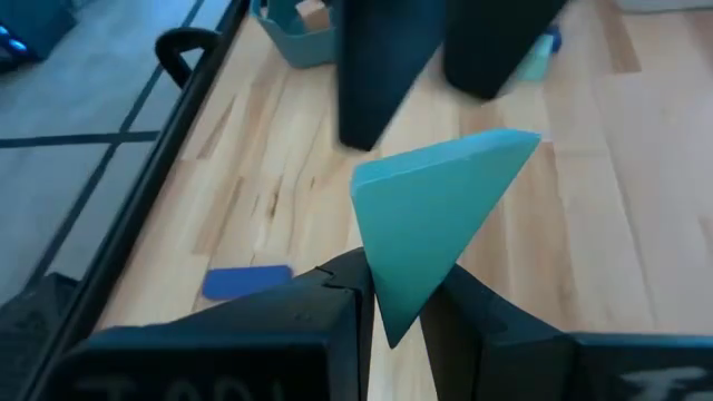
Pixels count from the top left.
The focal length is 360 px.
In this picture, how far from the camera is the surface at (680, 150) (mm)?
289 millimetres
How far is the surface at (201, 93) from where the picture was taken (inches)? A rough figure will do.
18 inches
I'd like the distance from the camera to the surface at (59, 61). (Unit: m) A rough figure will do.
2.52 metres
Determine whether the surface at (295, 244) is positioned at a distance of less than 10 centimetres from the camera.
no
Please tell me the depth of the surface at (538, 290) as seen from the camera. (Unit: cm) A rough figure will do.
26 centimetres
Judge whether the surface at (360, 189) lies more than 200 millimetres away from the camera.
no
